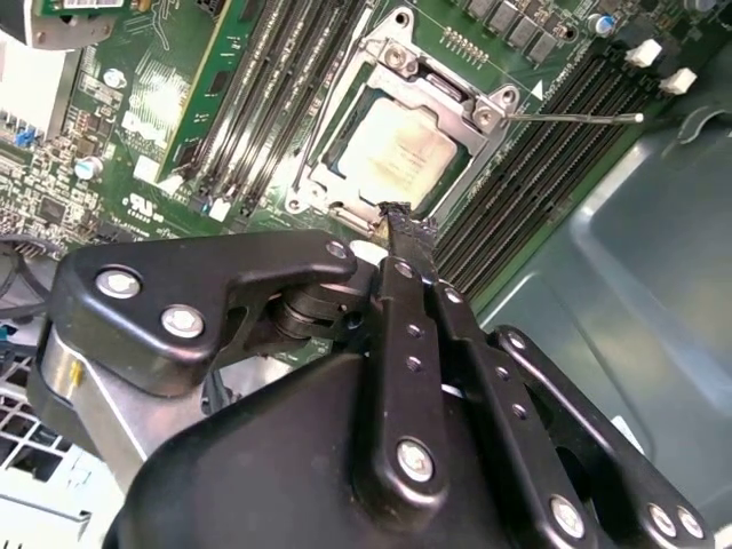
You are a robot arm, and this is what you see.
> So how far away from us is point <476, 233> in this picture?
Point <476, 233> sits 22.8 cm from the camera.
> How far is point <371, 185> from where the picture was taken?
Point <371, 185> lies at roughly 21.0 cm from the camera.
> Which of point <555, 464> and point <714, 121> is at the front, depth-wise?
In this photo, of point <555, 464> and point <714, 121>, the one closer to the camera is point <555, 464>.
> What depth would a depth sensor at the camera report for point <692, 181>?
The estimated depth of point <692, 181> from the camera is 17.4 cm.
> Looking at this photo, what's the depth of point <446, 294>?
The camera sees point <446, 294> at a depth of 12.6 cm.
